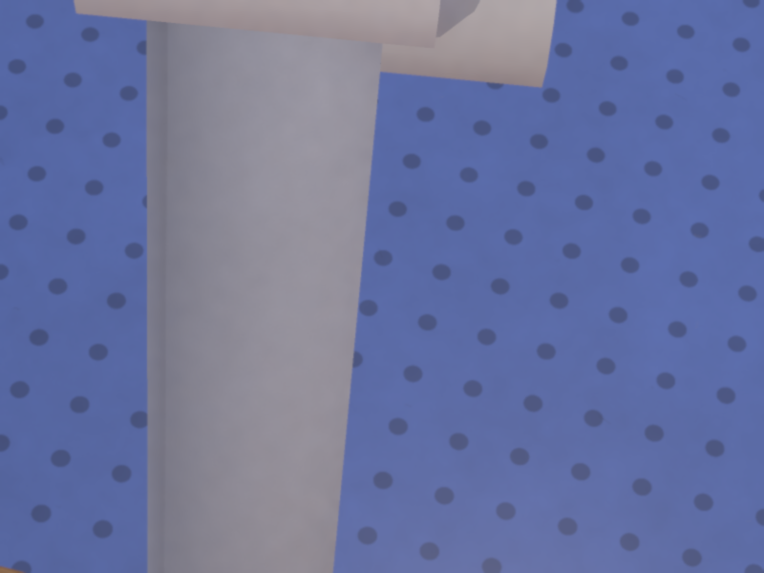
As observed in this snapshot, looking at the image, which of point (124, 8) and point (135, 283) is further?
point (135, 283)

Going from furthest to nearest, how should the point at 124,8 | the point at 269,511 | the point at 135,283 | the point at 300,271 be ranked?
the point at 135,283 > the point at 269,511 > the point at 300,271 > the point at 124,8

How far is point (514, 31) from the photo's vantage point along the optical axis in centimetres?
71.0

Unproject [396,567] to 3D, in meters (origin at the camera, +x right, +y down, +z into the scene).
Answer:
(0.012, 0.220, 2.109)

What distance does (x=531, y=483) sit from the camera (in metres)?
2.153

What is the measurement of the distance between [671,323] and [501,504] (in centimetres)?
22.5

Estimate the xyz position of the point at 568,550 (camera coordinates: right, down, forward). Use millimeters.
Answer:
(147, 208, 2124)

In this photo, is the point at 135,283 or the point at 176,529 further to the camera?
the point at 135,283

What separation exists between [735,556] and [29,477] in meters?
0.562

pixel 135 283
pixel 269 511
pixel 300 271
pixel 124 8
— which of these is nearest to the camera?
pixel 124 8

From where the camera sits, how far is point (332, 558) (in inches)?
28.87

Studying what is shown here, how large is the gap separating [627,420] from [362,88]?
64.11 inches

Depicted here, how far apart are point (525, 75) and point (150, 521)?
6.14 inches

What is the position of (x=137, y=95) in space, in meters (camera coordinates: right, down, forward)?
(-0.211, -0.164, 2.324)

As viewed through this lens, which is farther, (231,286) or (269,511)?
(269,511)

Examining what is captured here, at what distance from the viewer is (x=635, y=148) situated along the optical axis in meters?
2.324

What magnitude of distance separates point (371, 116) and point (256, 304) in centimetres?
5.4

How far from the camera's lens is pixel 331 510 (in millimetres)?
709

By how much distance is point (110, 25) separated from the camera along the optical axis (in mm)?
2360

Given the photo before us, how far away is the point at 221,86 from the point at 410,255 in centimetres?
169.4

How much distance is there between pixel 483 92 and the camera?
2.346m

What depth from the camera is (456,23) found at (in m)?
0.707

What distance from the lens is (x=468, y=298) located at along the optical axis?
223.8 cm
